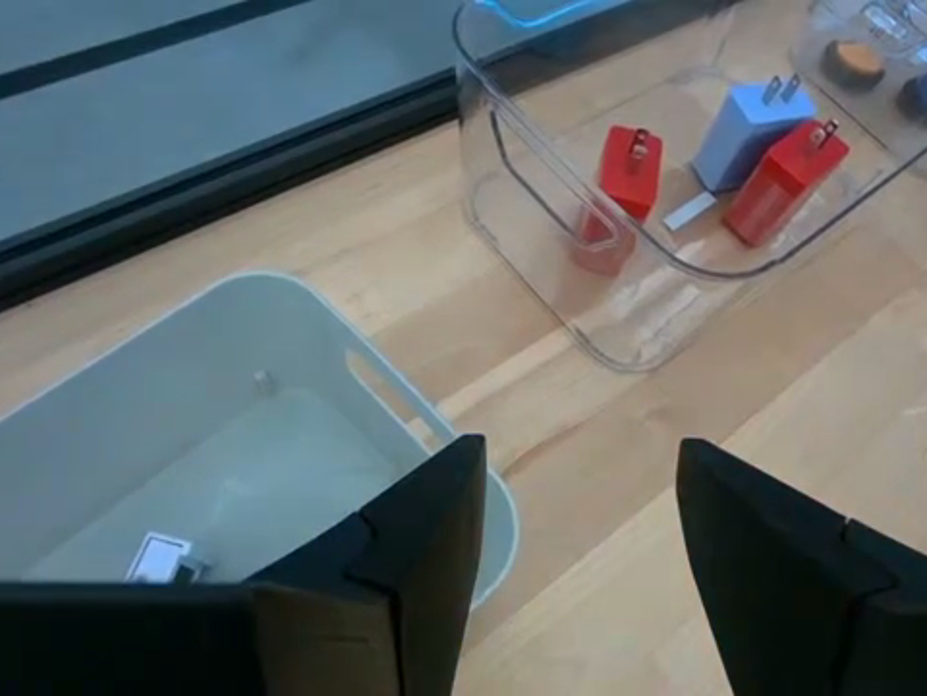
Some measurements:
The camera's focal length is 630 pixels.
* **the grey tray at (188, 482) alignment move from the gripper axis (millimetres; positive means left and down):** (+149, +82)
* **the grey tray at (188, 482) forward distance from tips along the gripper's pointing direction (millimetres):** 127
